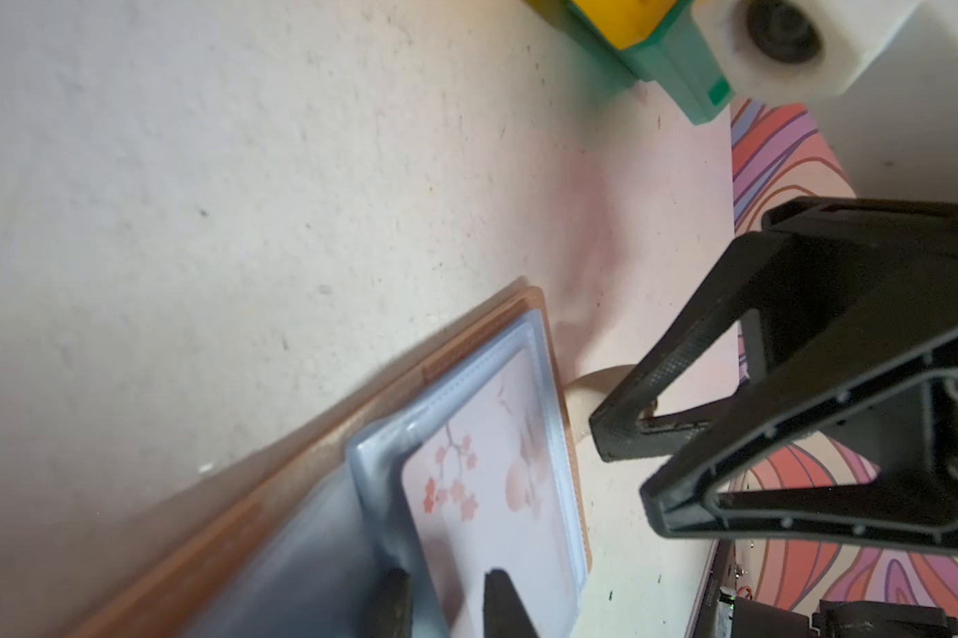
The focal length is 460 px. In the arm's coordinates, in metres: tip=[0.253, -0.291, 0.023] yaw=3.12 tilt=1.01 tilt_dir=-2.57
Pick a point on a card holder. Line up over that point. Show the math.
Card holder: pixel (224, 538)
Where the gripper would land: (418, 588)
Gap right in the image ≈ -0.041 m
Gap up in the image ≈ 0.022 m
Image right, in the arm's axes = (cos(yaw), sin(yaw)) = (cos(3.12), sin(3.12)) = (-1.000, 0.022)
Image up, in the arm's axes = (-sin(yaw), cos(yaw)) = (-0.022, -1.000)
Move = gap right × image right + gap up × image up = -0.041 × (-1.000, 0.022) + 0.022 × (-0.022, -1.000) = (0.041, -0.023) m
Target = tip + move = (0.253, -0.291) + (0.041, -0.023) = (0.294, -0.314) m
Length of the move = √(0.041² + (-0.023)²) = 0.047 m
Lined up already (within 0.02 m)? 0.047 ≥ 0.02, so no
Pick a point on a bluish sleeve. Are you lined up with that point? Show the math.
Bluish sleeve: pixel (375, 497)
Where the gripper would land: (418, 588)
Gap right in the image ≈ -0.011 m
Gap up in the image ≈ 0.021 m
Image right, in the arm's axes = (cos(yaw), sin(yaw)) = (cos(3.12), sin(3.12)) = (-1.000, 0.022)
Image up, in the arm's axes = (-sin(yaw), cos(yaw)) = (-0.022, -1.000)
Move = gap right × image right + gap up × image up = -0.011 × (-1.000, 0.022) + 0.021 × (-0.022, -1.000) = (0.011, -0.021) m
Target = tip + move = (0.253, -0.291) + (0.011, -0.021) = (0.264, -0.312) m
Length of the move = √(0.011² + (-0.021)²) = 0.024 m
Lined up (within 0.02 m)? 0.024 ≥ 0.02, so no
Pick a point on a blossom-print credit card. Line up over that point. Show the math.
Blossom-print credit card: pixel (496, 502)
Where the gripper would land: (418, 588)
Gap right in the image ≈ 0.031 m
Gap up in the image ≈ 0.011 m
Image right, in the arm's axes = (cos(yaw), sin(yaw)) = (cos(3.12), sin(3.12)) = (-1.000, 0.022)
Image up, in the arm's axes = (-sin(yaw), cos(yaw)) = (-0.022, -1.000)
Move = gap right × image right + gap up × image up = 0.031 × (-1.000, 0.022) + 0.011 × (-0.022, -1.000) = (-0.031, -0.010) m
Target = tip + move = (0.253, -0.291) + (-0.031, -0.010) = (0.222, -0.301) m
Length of the move = √((-0.031)² + (-0.010)²) = 0.033 m
Lined up already (within 0.02 m)? 0.033 ≥ 0.02, so no
